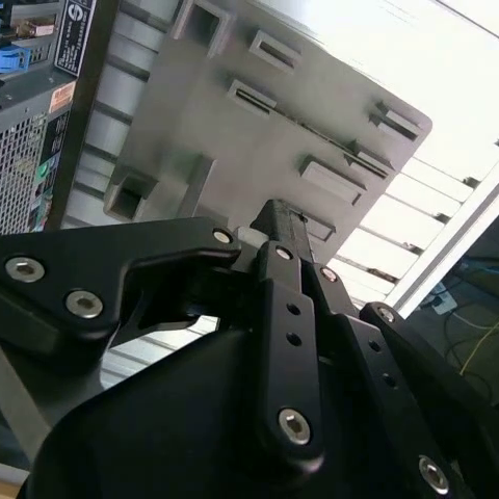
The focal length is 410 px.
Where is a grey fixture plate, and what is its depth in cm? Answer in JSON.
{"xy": [244, 96], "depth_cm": 30.7}
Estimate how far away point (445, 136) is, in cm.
34.1
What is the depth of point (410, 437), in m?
0.073
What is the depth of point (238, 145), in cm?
34.3
